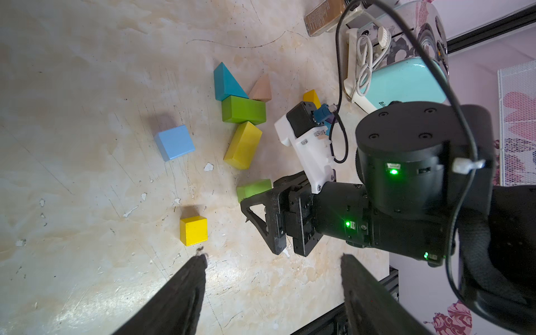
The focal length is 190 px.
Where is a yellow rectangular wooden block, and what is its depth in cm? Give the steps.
Pixel: (243, 147)
Edges: (231, 140), (255, 150)
Apparent size = sqrt((255 - 231)^2 + (150 - 140)^2) = 26 px
Physical size ≈ 3.8 cm
Depth = focal length * physical size / apparent size = 190 * 3.8 / 26 = 27.8 cm
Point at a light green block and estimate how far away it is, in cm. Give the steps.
Pixel: (241, 109)
Edges: (222, 108), (265, 112)
Apparent size = sqrt((265 - 222)^2 + (112 - 108)^2) = 43 px
Physical size ≈ 6.6 cm
Depth = focal length * physical size / apparent size = 190 * 6.6 / 43 = 29.2 cm
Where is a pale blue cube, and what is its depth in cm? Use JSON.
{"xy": [174, 140], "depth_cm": 20.7}
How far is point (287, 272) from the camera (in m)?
0.34
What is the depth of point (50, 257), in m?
0.16
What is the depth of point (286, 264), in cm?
34.2
